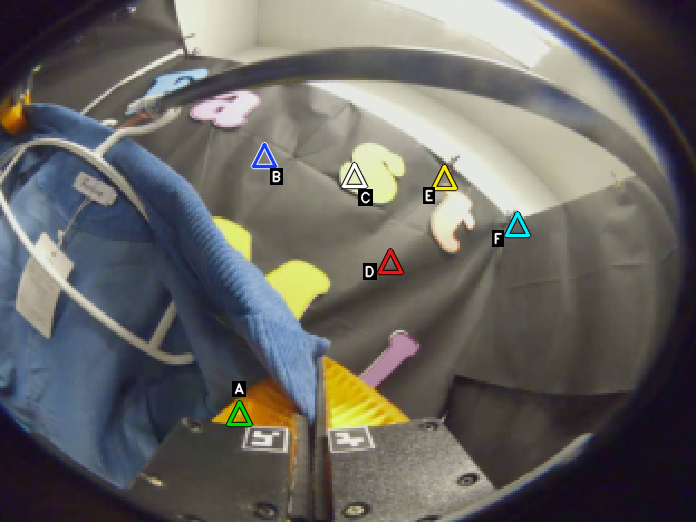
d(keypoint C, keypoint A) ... 730 mm.
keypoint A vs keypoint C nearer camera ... Keypoint A.
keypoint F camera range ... 912 mm.
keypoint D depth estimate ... 690 mm.
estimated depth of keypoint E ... 888 mm.
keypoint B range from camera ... 607 mm.
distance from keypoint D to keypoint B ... 496 mm.
